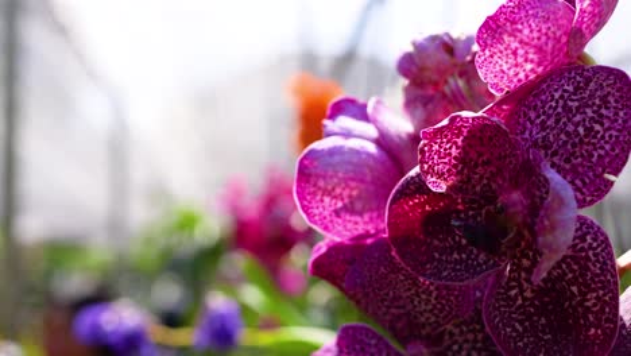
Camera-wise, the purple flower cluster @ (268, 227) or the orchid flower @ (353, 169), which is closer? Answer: the orchid flower
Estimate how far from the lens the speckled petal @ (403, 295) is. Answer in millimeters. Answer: 401 millimeters
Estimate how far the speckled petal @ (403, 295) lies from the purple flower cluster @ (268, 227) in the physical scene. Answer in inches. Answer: 26.8 inches
